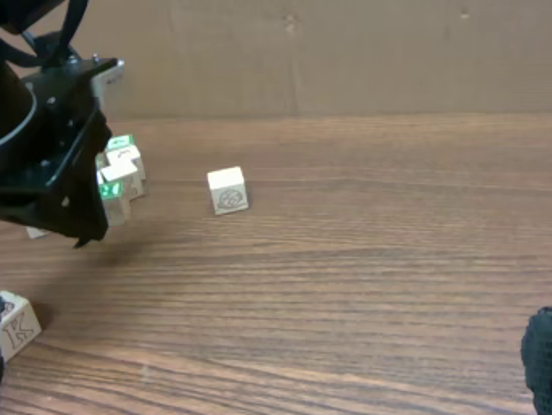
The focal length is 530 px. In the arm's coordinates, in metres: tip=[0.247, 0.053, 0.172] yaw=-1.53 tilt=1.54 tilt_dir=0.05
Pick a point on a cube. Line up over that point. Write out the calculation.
Cube: at (226, 184)
Spot straight below the gripper: below the image
Offset right in the image ≈ -0.065 m
Offset up in the image ≈ 0.326 m
Image right, in the arm's axes = (cos(yaw), sin(yaw)) = (cos(-1.53), sin(-1.53)) = (0.041, -0.999)
Image up, in the arm's axes = (-sin(yaw), cos(yaw)) = (0.999, 0.041)
Move = offset right × image right + offset up × image up = -0.065 × (0.041, -0.999) + 0.326 × (0.999, 0.041) = (0.323, 0.078) m
New position = tip + move = (0.247, 0.053) + (0.323, 0.078) = (0.570, 0.131) m
Distance to move = √(0.323² + 0.078²) = 0.332 m
Lined up to begin with (within 0.02 m)? 0.332 ≥ 0.02, so no
